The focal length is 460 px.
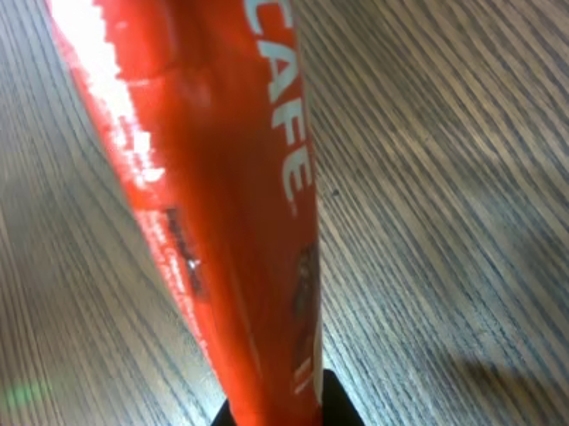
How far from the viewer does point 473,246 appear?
0.13 metres

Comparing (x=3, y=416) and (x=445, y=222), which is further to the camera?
(x=3, y=416)

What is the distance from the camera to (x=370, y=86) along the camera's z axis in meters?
0.15

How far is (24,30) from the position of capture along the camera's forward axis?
27.2 cm

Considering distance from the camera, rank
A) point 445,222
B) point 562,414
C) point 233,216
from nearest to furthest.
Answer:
point 233,216 < point 562,414 < point 445,222

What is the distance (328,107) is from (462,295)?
0.251 ft

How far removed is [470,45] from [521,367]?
94mm

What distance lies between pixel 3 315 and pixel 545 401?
9.97 inches

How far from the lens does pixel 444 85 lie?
141mm

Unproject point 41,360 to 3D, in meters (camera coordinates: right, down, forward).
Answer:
(-0.118, 0.072, 0.223)

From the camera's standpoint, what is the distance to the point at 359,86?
155mm

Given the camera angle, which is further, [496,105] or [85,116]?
[85,116]

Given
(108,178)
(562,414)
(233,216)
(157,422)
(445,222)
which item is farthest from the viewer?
(108,178)

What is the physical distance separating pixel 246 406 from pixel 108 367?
0.16 meters

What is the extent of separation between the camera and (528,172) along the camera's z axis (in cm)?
12.5

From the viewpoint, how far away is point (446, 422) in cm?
12.6

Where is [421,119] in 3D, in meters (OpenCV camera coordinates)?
(0.043, -0.029, 0.143)

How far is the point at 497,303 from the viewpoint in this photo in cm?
12.4

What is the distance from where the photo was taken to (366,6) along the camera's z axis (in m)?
0.16

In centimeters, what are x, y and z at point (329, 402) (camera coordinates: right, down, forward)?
(0.8, 3.1, 7.5)

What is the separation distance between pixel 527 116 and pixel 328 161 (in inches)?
2.44

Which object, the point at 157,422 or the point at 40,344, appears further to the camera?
the point at 40,344
